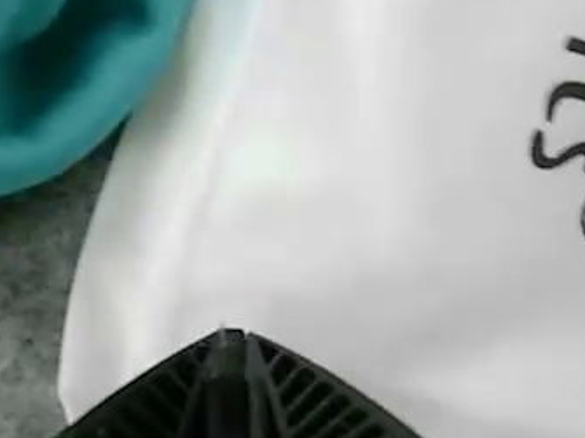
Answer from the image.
Is it pixel (130, 4) or the crumpled teal shirt at (4, 2) that's closer to the camera? Reply in plain English.
Going with the crumpled teal shirt at (4, 2).
From this vantage point, how far off is pixel (34, 74)? Give it in cm. Reply in plain English.
About 10.6 cm from the camera.
Depth of pixel (194, 206) from the viewer? Give it in cm. Reply in plain English.
The depth is 13.8 cm.
Please report the distance between the lens and pixel (432, 161). Give it in cm. Reply in plain English.
I'd say 13.7 cm.
